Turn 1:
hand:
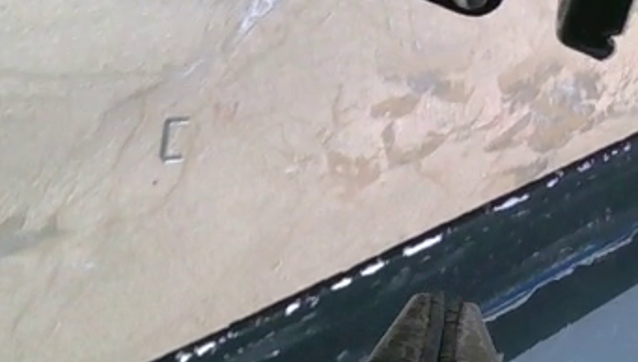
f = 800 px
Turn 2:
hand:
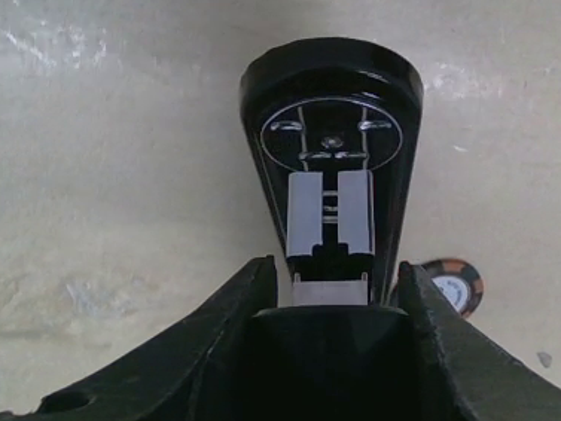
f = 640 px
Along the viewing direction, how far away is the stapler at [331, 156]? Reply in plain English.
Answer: Looks like 0.129 meters.
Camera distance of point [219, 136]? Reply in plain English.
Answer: Approximately 0.202 meters.
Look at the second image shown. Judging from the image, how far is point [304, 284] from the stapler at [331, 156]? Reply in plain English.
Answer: roughly 0.026 meters
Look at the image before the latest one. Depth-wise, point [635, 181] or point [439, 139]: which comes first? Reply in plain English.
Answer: Point [439, 139] is nearer.
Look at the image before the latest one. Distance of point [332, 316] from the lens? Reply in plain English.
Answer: Around 0.314 meters.
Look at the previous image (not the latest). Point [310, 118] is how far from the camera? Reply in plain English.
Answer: Somewhere near 0.255 meters.
